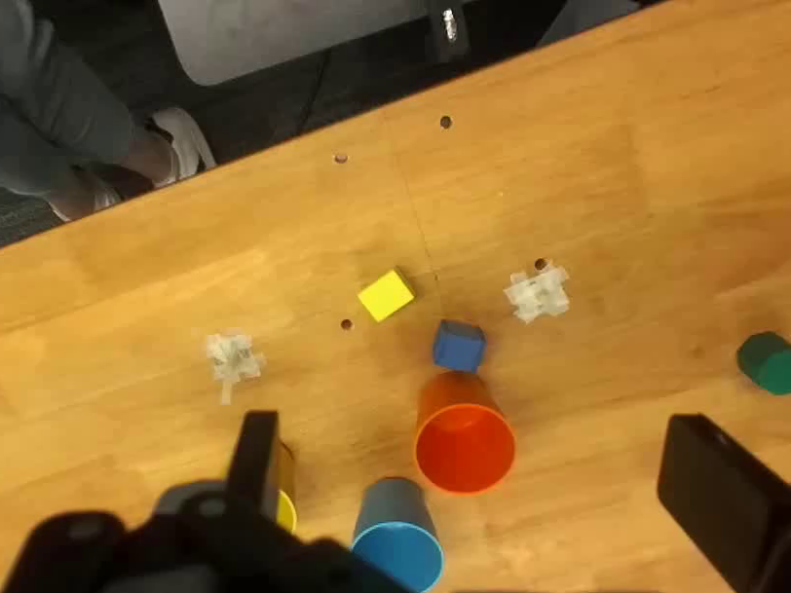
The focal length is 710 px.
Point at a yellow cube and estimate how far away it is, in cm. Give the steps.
Position in the image: (390, 293)
Opposite edges: (367, 309), (405, 282)
Apparent span = √((405 - 367)² + (309 - 282)²) = 47 px
True span ≈ 3.6 cm
Depth = focal length · true span / apparent span = 710 · 3.6 / 47 = 54.4 cm
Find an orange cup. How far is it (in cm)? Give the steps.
Position in the image: (463, 439)
Opposite edges: (464, 373), (464, 492)
Apparent span = 492 - 373 = 119 px
True span ≈ 9.6 cm
Depth = focal length · true span / apparent span = 710 · 9.6 / 119 = 57.3 cm
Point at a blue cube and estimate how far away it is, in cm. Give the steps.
Position in the image: (459, 337)
Opposite edges: (435, 340), (483, 352)
Apparent span = √((483 - 435)² + (352 - 340)²) = 49 px
True span ≈ 3.8 cm
Depth = focal length · true span / apparent span = 710 · 3.8 / 49 = 55.1 cm
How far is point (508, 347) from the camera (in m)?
0.58
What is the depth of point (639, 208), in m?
0.54
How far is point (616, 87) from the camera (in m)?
0.51
